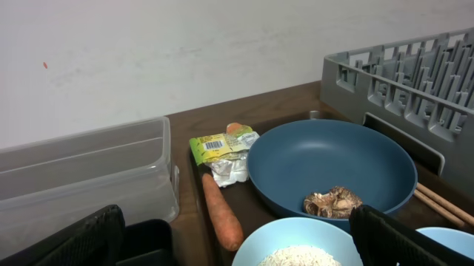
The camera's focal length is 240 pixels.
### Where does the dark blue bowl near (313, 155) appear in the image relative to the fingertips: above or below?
above

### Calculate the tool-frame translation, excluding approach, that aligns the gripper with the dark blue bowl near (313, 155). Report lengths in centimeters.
right by 11.9 centimeters and down by 12.8 centimeters

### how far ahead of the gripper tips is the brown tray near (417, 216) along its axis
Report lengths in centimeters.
13.3 centimeters

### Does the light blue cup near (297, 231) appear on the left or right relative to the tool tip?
right

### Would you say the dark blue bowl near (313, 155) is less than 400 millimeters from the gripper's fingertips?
yes

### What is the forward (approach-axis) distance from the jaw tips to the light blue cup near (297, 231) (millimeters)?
98 millimeters

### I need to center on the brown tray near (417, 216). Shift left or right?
right

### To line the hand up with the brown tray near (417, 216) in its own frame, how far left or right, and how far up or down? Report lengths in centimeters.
right by 20.5 centimeters and down by 13.4 centimeters

